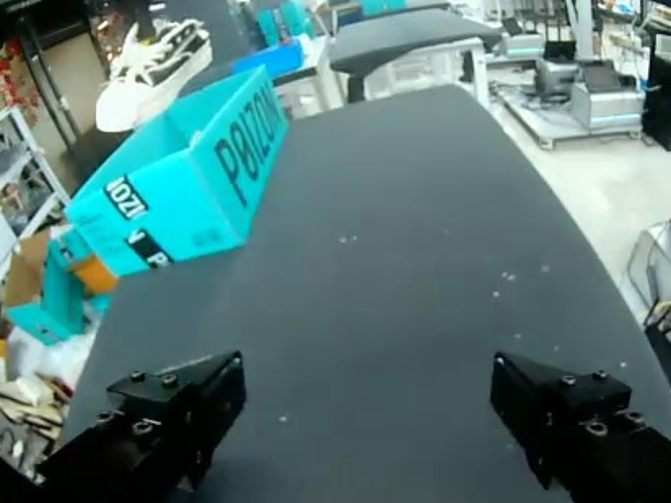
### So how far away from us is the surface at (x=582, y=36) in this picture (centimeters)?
about 134.9 centimeters

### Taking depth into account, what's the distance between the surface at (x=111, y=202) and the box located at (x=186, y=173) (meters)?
about 0.145 meters

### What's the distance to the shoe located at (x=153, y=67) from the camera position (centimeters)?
about 34.8 centimeters

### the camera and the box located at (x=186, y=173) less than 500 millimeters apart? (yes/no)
yes

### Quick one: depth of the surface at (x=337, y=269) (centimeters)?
about 38.1 centimeters

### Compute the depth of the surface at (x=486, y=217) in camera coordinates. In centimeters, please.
about 36.5 centimeters

